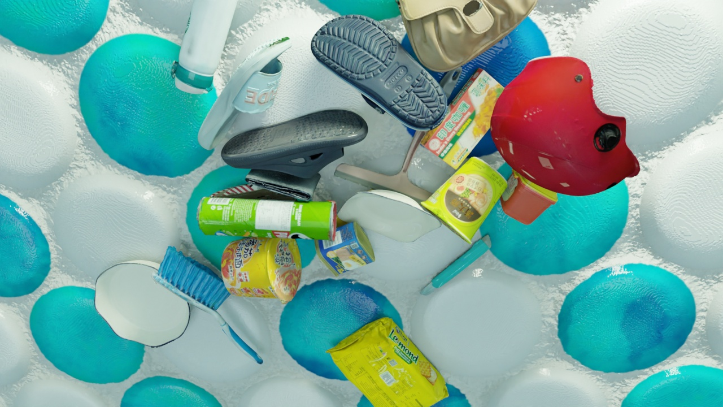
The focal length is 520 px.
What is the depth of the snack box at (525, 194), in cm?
90.5
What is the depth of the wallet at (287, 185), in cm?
92.7
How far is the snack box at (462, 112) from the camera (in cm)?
87.4
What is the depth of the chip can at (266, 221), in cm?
91.3
